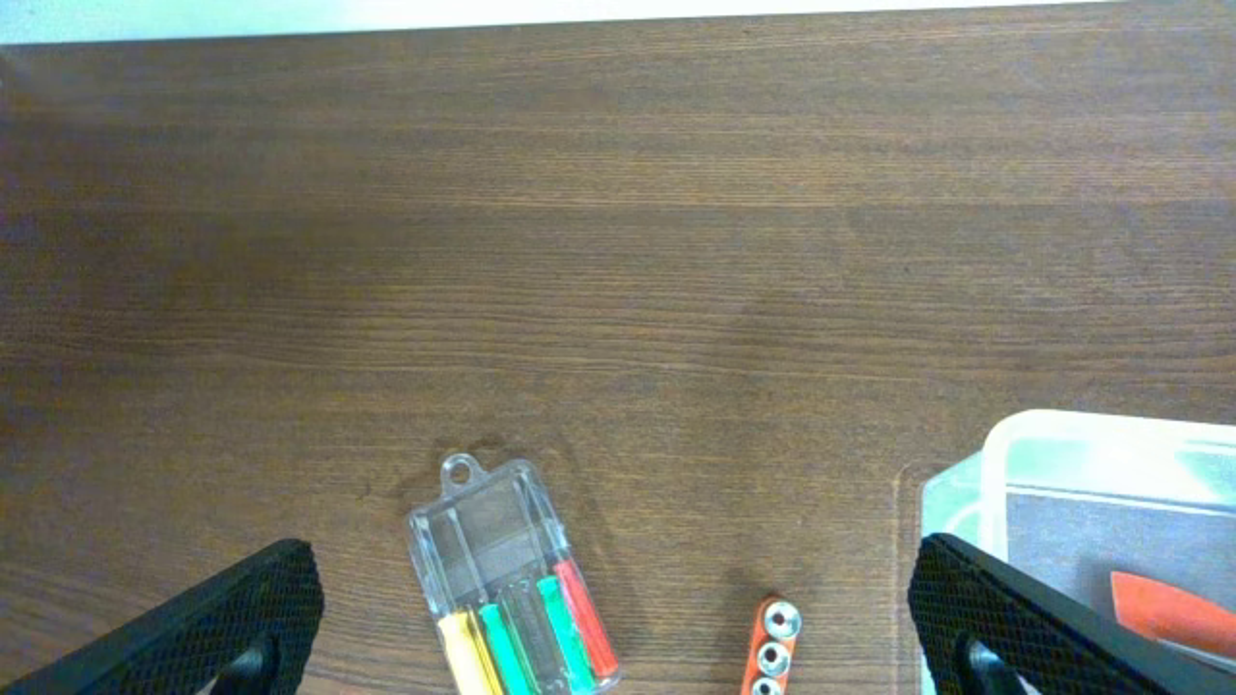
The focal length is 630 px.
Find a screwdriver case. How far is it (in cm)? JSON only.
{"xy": [522, 630], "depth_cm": 29.8}
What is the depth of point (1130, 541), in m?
0.291
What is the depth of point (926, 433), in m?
0.317
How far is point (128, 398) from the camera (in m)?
0.368
